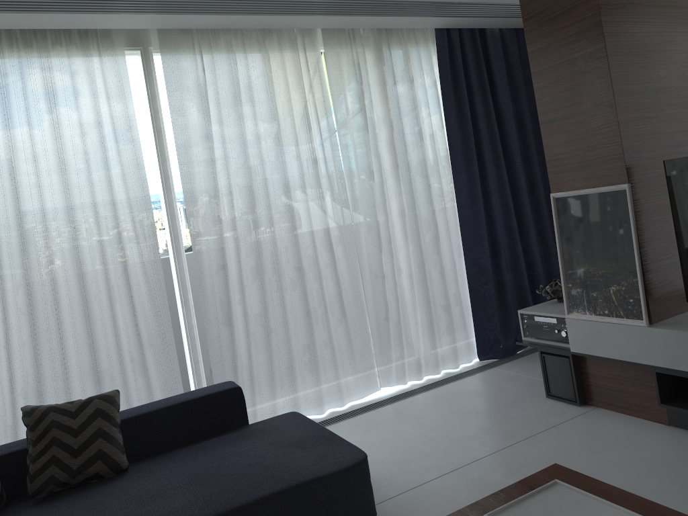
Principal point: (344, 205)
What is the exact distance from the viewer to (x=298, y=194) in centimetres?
396

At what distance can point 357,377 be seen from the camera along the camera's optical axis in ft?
13.2

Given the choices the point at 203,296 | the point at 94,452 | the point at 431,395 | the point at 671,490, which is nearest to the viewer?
the point at 671,490

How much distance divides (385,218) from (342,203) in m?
0.35

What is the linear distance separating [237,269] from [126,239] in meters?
0.68

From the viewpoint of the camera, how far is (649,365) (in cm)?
290

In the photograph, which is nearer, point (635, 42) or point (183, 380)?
point (635, 42)

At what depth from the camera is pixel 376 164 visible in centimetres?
424

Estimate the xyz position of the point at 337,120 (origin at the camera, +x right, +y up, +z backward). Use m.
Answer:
(-0.04, 0.59, -4.12)

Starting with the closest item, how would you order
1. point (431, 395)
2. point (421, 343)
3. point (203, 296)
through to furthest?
point (203, 296), point (431, 395), point (421, 343)

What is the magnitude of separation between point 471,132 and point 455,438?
7.64 ft

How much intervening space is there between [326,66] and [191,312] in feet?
6.53

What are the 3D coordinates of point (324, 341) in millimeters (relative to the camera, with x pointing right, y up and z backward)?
(-132, -910, -3953)

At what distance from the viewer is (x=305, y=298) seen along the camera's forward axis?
152 inches

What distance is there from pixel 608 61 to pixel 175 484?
8.99 feet

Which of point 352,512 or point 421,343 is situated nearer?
point 352,512

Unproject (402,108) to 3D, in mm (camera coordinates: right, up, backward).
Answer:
(434, 720, -4429)

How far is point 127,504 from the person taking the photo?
225cm

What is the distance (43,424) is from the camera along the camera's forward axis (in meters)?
2.58

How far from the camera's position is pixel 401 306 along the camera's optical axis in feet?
14.0

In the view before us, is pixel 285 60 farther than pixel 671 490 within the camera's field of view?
Yes

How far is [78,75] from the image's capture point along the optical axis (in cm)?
344

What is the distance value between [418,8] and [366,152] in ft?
3.35
